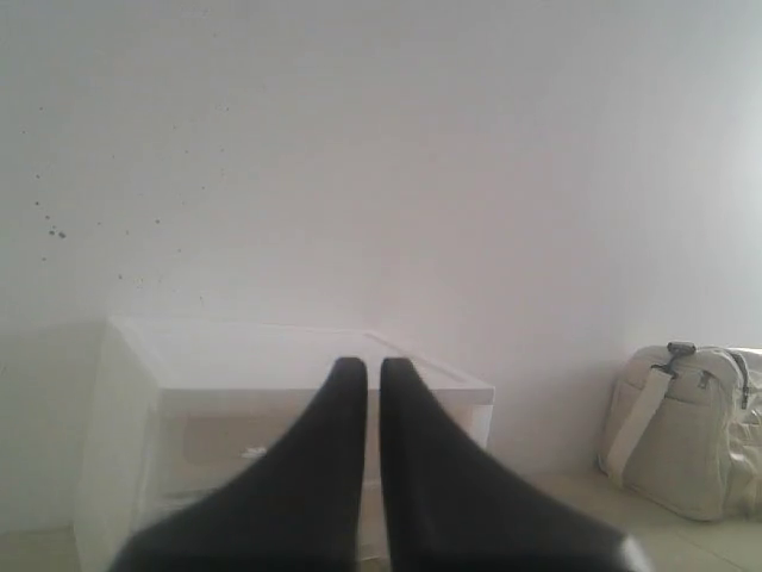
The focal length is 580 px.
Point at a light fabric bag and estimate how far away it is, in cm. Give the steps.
Location: (681, 443)
Edges: (680, 343), (680, 514)
Size in pixels = 514 - 343 = 171 px
Actual size ~ 27.4 cm
Depth = focal length * actual size / size in pixels = 580 * 27.4 / 171 = 92.9 cm
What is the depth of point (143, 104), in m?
0.613
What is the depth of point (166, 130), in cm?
62.9
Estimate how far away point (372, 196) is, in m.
0.766
